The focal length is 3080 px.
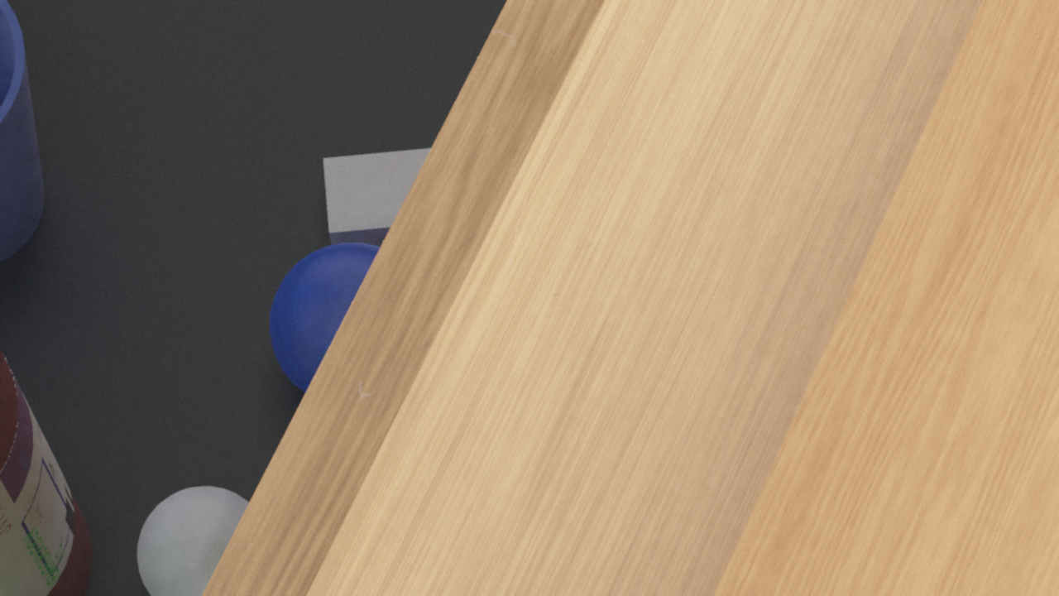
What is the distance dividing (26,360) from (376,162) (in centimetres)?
14.2

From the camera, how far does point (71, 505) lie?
1017mm

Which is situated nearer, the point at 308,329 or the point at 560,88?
the point at 560,88

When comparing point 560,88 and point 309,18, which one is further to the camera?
point 309,18

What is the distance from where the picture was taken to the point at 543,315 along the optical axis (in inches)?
30.94

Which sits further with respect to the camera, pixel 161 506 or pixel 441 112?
pixel 441 112

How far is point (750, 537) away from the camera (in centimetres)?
170.5

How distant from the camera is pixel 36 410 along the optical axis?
3.534 ft

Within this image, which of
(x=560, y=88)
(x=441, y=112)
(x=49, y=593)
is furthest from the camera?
(x=441, y=112)

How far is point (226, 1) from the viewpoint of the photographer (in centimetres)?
113.5

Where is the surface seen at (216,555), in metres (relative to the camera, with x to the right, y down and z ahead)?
(-0.103, 0.085, 1.012)

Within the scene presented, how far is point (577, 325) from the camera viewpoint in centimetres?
84.6

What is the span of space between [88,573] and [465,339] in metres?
0.390

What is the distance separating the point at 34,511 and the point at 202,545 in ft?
0.239

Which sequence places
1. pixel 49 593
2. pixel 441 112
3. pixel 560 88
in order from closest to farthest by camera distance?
pixel 560 88 → pixel 49 593 → pixel 441 112

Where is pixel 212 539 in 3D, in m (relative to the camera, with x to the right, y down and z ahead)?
(-0.104, 0.079, 1.013)

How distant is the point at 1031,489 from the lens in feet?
5.619

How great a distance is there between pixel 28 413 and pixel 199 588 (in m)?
0.103

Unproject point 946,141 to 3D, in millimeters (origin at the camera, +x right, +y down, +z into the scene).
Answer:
(243, -91, 1791)

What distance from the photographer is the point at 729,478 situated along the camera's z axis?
1.489 metres

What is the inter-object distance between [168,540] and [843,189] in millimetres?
528

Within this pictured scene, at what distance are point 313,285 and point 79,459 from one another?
0.109 m

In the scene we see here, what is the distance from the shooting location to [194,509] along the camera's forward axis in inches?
40.08
